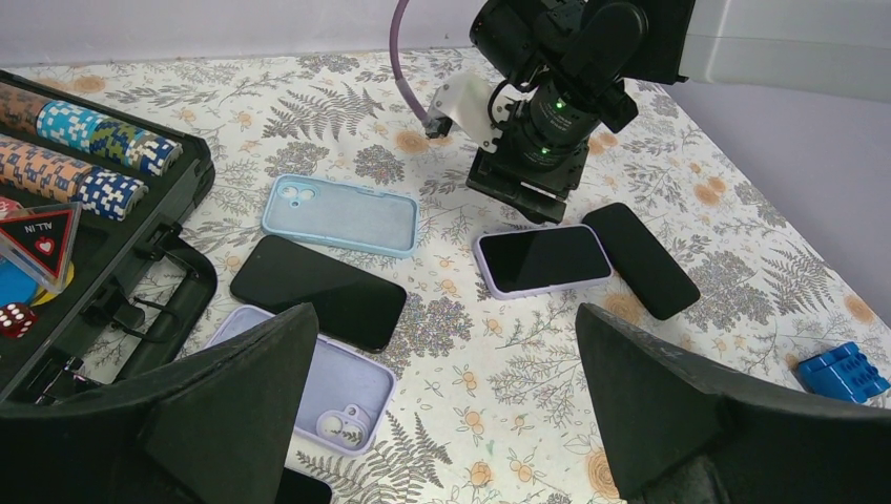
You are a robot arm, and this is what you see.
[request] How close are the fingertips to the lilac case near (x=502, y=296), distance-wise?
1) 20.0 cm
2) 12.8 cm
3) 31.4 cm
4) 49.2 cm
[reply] 3
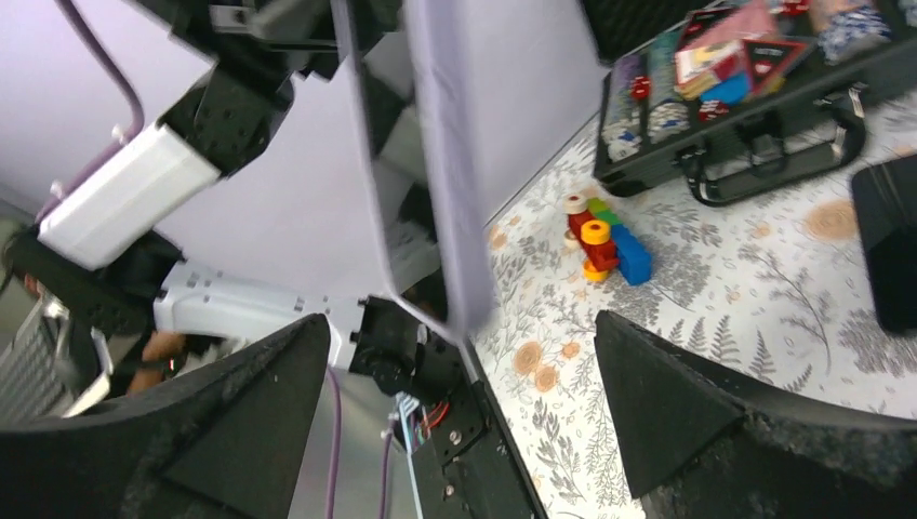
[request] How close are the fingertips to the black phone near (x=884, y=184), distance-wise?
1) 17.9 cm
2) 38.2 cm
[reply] 2
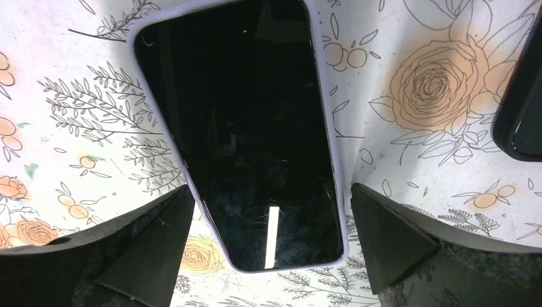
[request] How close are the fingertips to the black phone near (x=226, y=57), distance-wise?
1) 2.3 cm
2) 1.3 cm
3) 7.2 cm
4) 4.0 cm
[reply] 3
